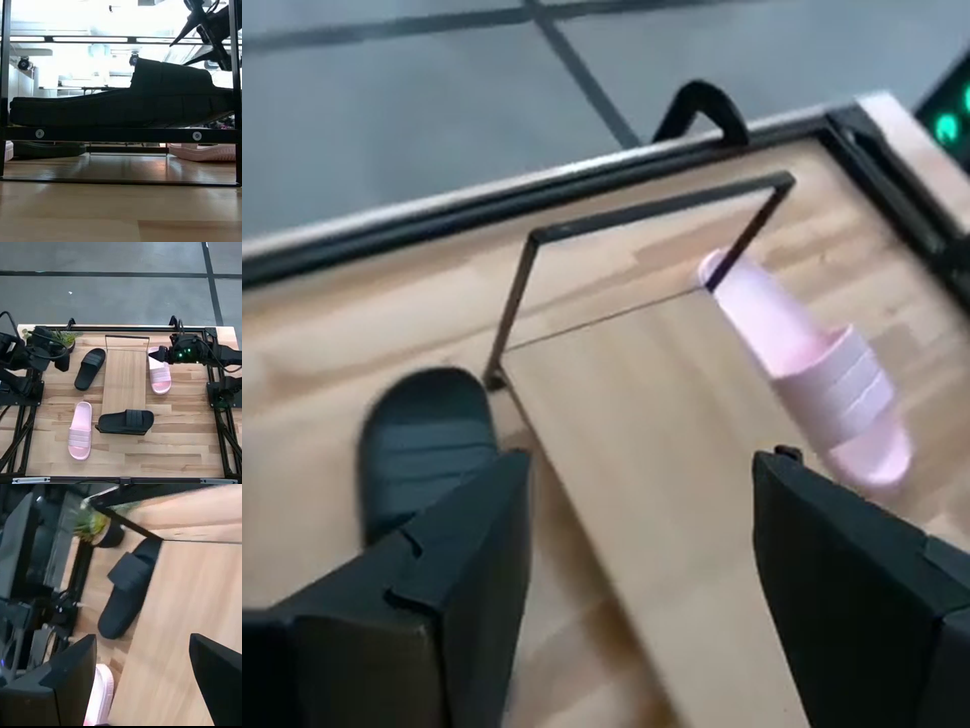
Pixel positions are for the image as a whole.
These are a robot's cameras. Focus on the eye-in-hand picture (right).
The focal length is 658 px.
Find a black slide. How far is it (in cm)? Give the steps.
Location: (424, 446)
Edge pixels: (357, 482), (486, 395)
Size in pixels = √((486 - 357)² + (482 - 395)²) = 156 px
Physical size ≈ 10.4 cm
Depth = focal length · physical size / size in pixels = 658 · 10.4 / 156 = 43.9 cm
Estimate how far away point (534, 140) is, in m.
1.898
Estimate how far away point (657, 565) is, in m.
0.429
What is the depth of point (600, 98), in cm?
207.3
